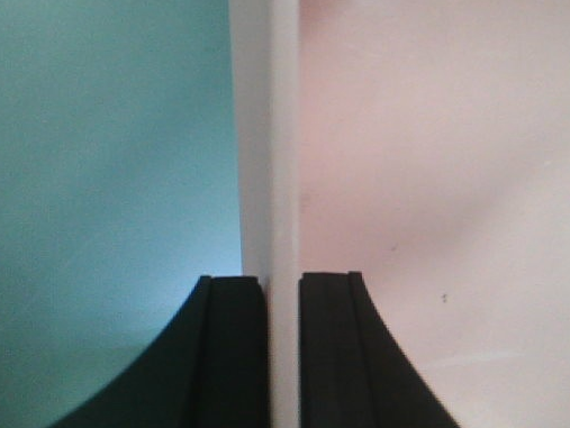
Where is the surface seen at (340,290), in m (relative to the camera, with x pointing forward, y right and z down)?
(0.100, 0.010, 0.013)

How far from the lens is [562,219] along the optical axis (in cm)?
21.9

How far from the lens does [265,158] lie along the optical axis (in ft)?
0.407

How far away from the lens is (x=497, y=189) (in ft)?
0.693

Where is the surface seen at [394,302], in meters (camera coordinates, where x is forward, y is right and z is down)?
(0.214, 0.041, 0.033)

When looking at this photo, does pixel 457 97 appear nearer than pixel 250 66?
No

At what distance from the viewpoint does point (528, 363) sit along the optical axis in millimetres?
224

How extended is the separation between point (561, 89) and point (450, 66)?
4.3 cm

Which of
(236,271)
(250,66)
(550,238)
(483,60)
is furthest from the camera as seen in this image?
(236,271)

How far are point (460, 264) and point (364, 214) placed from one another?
0.044 meters

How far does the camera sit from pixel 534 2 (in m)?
0.190

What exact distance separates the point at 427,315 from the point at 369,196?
5.2 centimetres

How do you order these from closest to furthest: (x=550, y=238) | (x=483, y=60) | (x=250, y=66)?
(x=250, y=66) < (x=483, y=60) < (x=550, y=238)

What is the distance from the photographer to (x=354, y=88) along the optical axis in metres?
0.195

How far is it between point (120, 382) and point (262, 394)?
2.0 centimetres

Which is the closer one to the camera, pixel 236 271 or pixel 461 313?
pixel 461 313

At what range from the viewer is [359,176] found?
202mm

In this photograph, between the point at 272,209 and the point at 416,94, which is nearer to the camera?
the point at 272,209

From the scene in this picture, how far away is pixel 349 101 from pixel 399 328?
8.8 cm

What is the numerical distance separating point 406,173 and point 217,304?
4.90 inches

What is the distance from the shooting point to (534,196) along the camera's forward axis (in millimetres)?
214

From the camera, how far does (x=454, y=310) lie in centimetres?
21.8

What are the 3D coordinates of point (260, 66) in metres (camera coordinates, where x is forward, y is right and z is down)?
(0.123, -0.006, -0.033)
